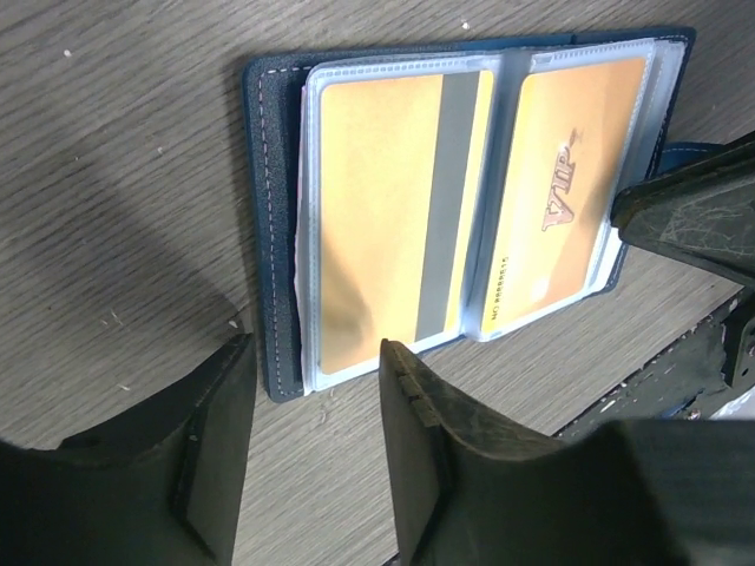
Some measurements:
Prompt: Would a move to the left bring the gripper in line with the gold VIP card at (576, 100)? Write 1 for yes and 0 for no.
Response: 0

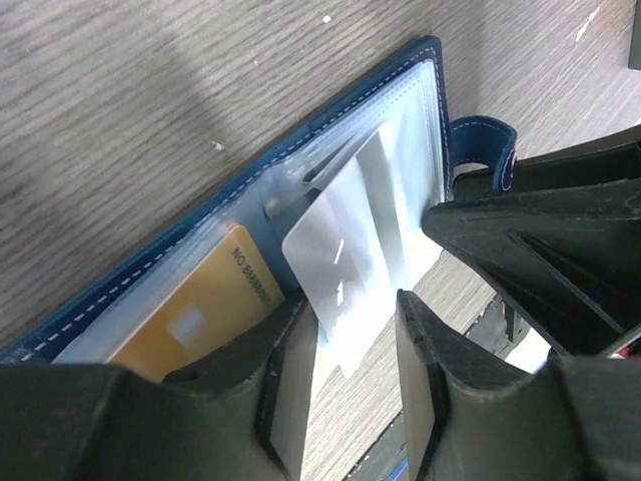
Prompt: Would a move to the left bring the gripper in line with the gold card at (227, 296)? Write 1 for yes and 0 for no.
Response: 1

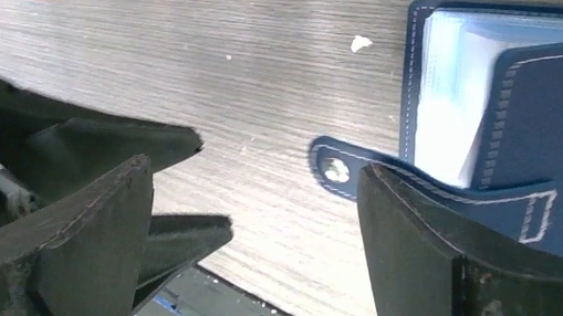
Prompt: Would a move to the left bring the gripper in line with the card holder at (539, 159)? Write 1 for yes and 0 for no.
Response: 0

